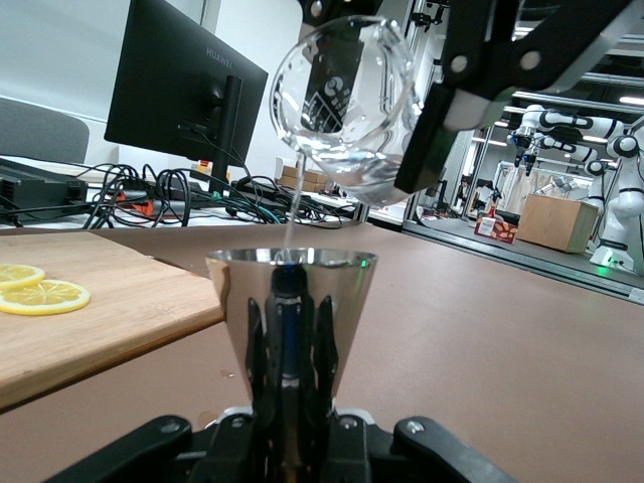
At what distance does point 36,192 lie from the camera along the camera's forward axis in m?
0.525

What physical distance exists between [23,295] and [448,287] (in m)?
0.627

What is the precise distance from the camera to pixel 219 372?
0.277 metres

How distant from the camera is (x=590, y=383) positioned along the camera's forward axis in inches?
16.51

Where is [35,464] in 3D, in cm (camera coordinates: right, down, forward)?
(-13.0, 9.8, 17.3)

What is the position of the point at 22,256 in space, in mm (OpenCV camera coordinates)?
(-277, 9, 352)

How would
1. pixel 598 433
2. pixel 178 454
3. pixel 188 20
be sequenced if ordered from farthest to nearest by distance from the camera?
pixel 188 20, pixel 598 433, pixel 178 454

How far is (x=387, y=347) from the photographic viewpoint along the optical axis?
387 millimetres

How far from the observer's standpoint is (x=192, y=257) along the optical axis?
52.7 centimetres

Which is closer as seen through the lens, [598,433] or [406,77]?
[406,77]

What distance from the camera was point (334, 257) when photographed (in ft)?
0.341

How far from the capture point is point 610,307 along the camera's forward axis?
91.9 cm

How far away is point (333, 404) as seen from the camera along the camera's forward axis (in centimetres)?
10.4

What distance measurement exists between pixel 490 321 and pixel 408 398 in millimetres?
319

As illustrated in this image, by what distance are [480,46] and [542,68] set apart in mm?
28

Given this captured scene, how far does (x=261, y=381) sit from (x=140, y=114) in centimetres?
93.1

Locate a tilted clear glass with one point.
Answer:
(342, 106)

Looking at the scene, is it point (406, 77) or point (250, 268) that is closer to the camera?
point (250, 268)
